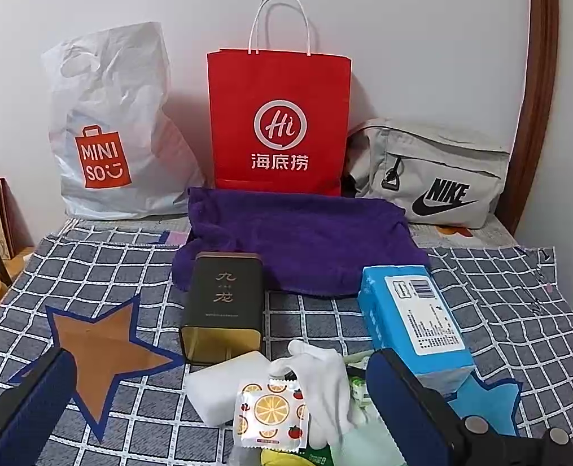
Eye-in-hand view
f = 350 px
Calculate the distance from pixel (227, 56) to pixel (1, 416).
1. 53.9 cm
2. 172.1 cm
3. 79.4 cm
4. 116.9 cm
1
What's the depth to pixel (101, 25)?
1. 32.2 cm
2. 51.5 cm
2
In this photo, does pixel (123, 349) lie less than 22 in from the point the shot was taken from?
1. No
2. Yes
2
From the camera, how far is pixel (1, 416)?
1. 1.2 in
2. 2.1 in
2
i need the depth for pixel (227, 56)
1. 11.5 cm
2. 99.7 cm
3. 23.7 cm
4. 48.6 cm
4
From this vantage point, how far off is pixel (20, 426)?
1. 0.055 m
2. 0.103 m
1
